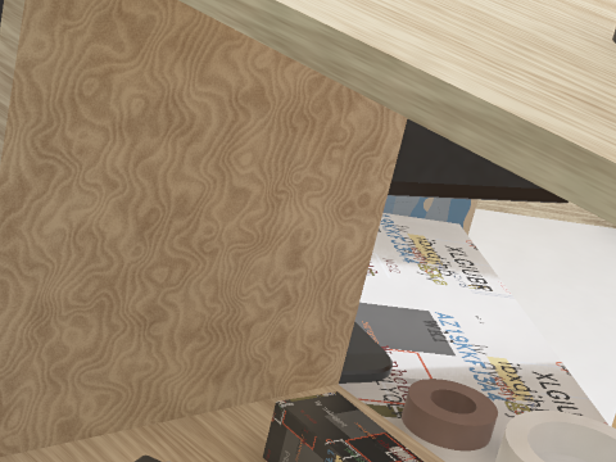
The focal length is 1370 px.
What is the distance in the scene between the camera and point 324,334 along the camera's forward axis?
2.821 feet

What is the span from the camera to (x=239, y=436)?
799 millimetres

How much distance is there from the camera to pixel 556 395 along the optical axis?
988 mm

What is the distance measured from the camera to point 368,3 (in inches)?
21.10

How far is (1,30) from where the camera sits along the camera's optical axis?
2.099ft

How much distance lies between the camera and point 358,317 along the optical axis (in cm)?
104.1

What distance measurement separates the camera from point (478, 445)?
883 mm

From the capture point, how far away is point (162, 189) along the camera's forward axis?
723 millimetres

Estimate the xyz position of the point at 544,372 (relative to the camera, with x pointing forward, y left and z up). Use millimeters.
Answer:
(1022, -179, -107)

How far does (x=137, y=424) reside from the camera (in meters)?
0.783
